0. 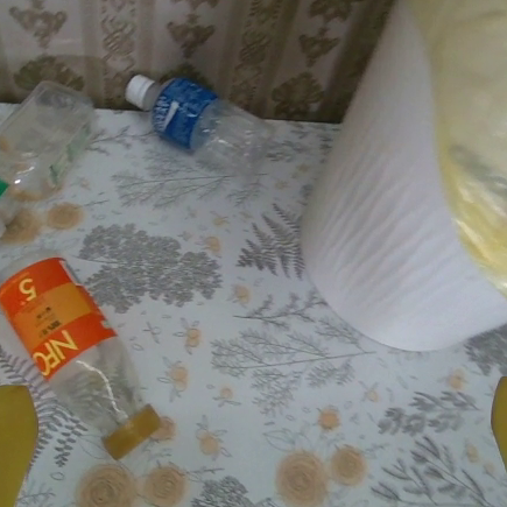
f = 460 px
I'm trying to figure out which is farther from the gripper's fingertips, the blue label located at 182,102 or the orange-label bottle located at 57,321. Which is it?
blue label
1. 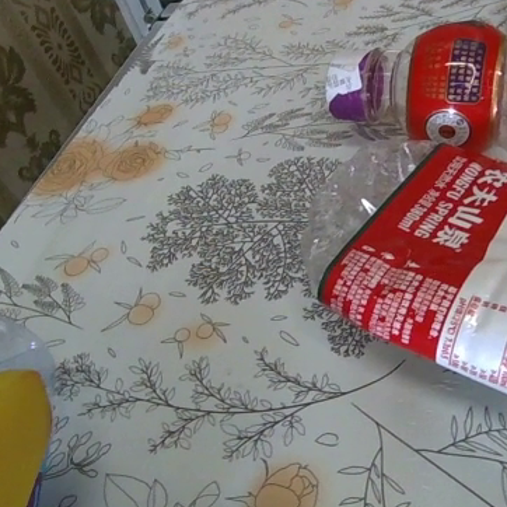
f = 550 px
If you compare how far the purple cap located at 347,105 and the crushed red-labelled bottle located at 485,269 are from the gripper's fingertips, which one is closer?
crushed red-labelled bottle
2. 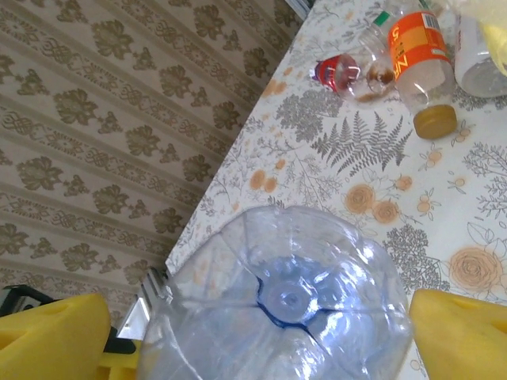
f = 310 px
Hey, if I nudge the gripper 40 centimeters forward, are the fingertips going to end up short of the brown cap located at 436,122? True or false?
False
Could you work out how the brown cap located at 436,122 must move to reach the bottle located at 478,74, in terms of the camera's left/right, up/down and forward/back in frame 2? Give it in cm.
right: 2.4; up: 4.0; back: 2.9
